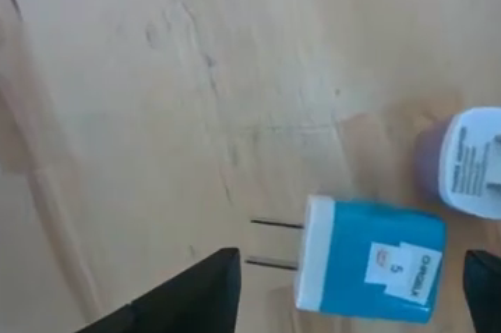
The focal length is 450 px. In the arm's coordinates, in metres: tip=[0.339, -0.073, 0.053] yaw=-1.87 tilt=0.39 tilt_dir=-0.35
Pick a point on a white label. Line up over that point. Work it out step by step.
White label: pixel (412, 287)
Where the gripper would land: (346, 256)
Offset right in the picture ~ 0.020 m
Offset up in the picture ~ -0.010 m
Picture right, in the arm's axes = (cos(yaw), sin(yaw)) = (cos(-1.87), sin(-1.87)) = (-0.295, -0.956)
Picture up, in the arm's axes = (-sin(yaw), cos(yaw)) = (0.956, -0.295)
Move = offset right * picture right + offset up * picture up = 0.020 * (-0.295, -0.956) + (-0.010) * (0.956, -0.295) = (-0.015, -0.016) m
Goal = tip + move = (0.339, -0.073) + (-0.015, -0.016) = (0.324, -0.089) m
Length of the move = sqrt((-0.015)**2 + (-0.016)**2) = 0.022 m
Lined up before moving (within 0.02 m)? 0.022 >= 0.02, so no
